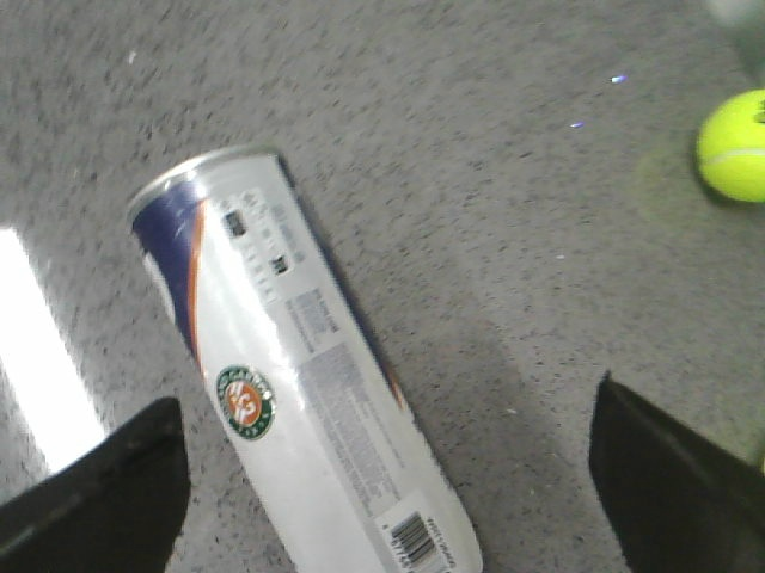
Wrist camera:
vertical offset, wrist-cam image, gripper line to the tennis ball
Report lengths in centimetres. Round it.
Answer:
Around 2 cm up, I think.
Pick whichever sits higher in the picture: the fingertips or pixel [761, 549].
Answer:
In the picture, the fingertips appear higher than pixel [761, 549].
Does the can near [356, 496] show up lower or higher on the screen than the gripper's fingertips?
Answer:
The can near [356, 496] is lower in the camera image.
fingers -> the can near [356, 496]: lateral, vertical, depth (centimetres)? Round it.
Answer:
It's 1 cm left, 9 cm down and 8 cm forward.
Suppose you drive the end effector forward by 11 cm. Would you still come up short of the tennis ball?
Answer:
yes
